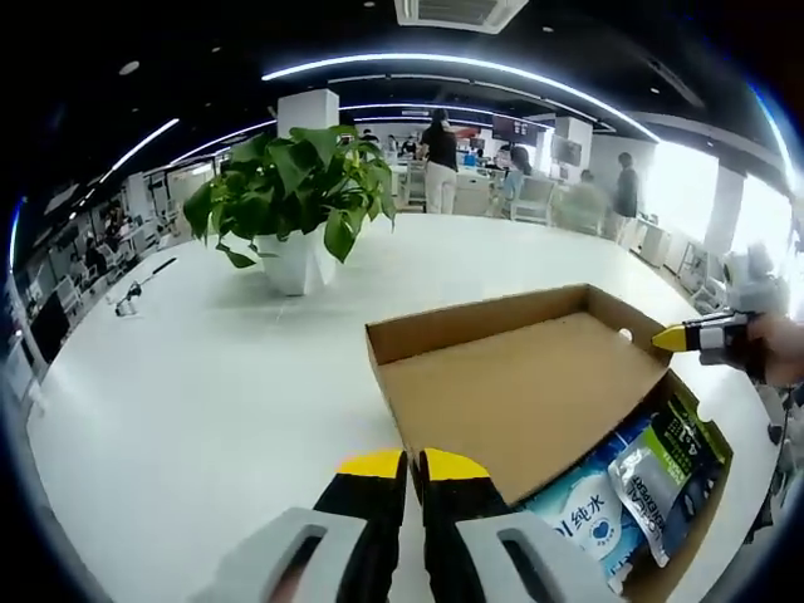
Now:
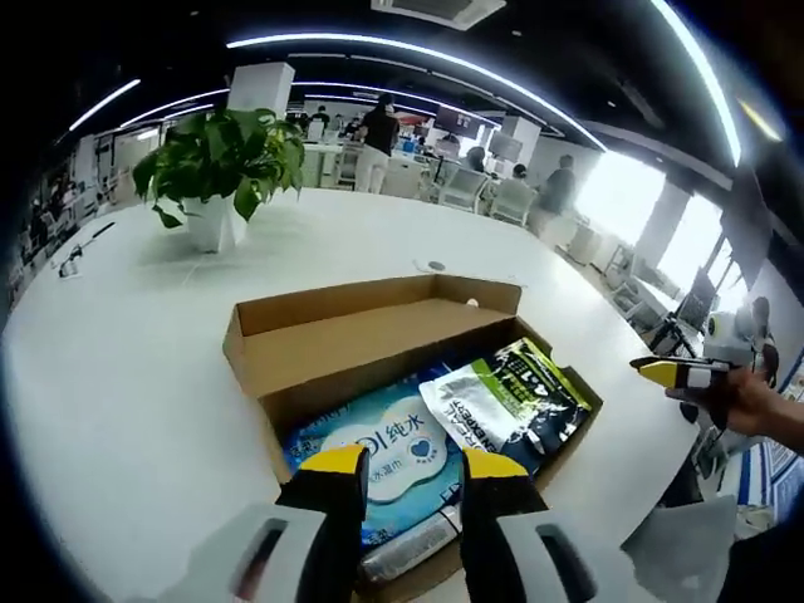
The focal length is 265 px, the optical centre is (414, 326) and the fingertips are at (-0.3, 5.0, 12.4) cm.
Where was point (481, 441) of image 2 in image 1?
[652, 514]
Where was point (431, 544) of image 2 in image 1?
out of view
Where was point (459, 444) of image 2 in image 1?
[638, 523]
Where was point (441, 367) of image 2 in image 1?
[617, 440]
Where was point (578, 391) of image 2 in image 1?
[717, 445]
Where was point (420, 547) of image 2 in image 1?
out of view
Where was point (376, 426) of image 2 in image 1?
[562, 514]
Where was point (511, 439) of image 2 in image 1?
[674, 506]
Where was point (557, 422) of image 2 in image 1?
[702, 481]
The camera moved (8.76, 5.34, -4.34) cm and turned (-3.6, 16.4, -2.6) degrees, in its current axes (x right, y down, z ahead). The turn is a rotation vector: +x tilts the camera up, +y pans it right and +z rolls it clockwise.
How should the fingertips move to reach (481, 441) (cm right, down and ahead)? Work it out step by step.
Match in image 1: (652, 514)
Lens distortion: too large to triangulate
Depth ≈ 19.5 cm
Right of the camera ≈ 5.4 cm
Down from the camera ≈ 9.2 cm
Offset = (right, down, depth) − fingertips = (5.4, 9.2, 19.5) − (-0.3, 5.0, 12.4) = (5.7, 4.2, 7.1) cm
Between the fingers? no
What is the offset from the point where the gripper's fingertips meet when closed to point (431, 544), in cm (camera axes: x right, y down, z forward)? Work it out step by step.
Match in image 1: out of view, so can't triangulate
Depth ≈ 14.8 cm
Right of the camera ≈ 1.3 cm
Down from the camera ≈ 16.3 cm
Offset = (right, down, depth) − fingertips = (1.3, 16.3, 14.8) − (-0.3, 5.0, 12.4) = (1.6, 11.3, 2.4) cm
Between the fingers? no
